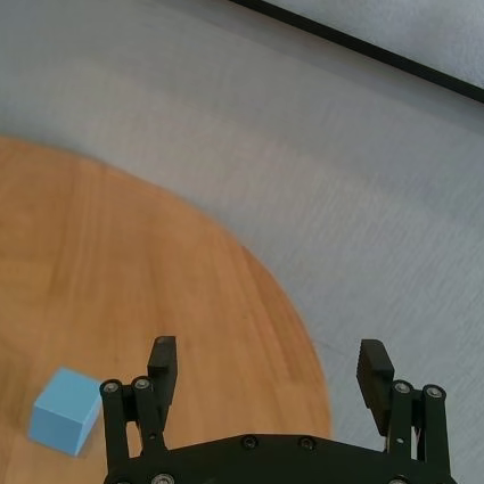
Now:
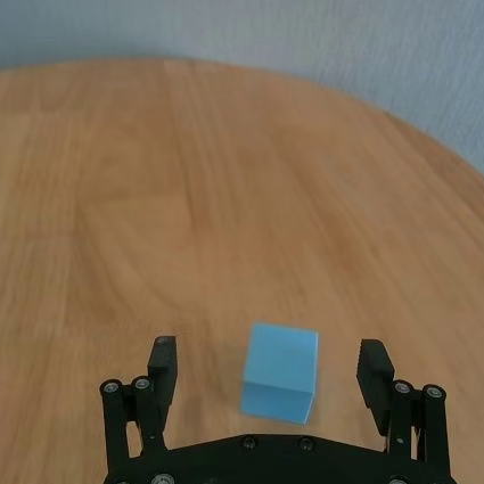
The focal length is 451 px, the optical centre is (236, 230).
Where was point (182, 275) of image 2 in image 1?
[25, 327]
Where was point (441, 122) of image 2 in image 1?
[288, 264]
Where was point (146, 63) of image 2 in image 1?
[66, 156]
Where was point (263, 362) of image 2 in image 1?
[54, 396]
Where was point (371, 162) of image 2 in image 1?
[214, 279]
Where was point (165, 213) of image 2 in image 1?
[31, 277]
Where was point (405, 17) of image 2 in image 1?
[271, 179]
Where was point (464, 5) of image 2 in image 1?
[311, 183]
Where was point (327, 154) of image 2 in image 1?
[182, 264]
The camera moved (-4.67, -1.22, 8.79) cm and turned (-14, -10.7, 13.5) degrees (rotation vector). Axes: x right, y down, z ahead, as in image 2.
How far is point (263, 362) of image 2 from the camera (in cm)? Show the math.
Match in image 1: (54, 396)
Lens distortion: small
Corrected for the turn = (54, 396) rotated by (14, 10.7, -13.5) degrees = (180, 299)
Shift in x = 180 - 263 = -83 px
Pixels from centre = 180 - 236 = -56 px
Depth = (focal length * move right - pixels from centre * move ahead) / shift = (451 * (-4.67) - (-56) * 8.79) / (-83) = (-2106.17 - (-492.24)) / (-83) = -1613.93 / (-83) = 19.4 cm
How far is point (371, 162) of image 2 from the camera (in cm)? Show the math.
Match in image 1: (214, 279)
Lens distortion: small
Corrected for the turn = (214, 279) rotated by (14, 10.7, -13.5) degrees = (297, 163)
Shift in x = 297 - 371 = -74 px
Pixels from centre = 297 - 236 = 61 px
Depth = (focal length * move right - pixels from centre * move ahead) / shift = (451 * (-4.67) - 61 * 8.79) / (-74) = (-2106.17 - 536.19) / (-74) = -2642.36 / (-74) = 35.7 cm
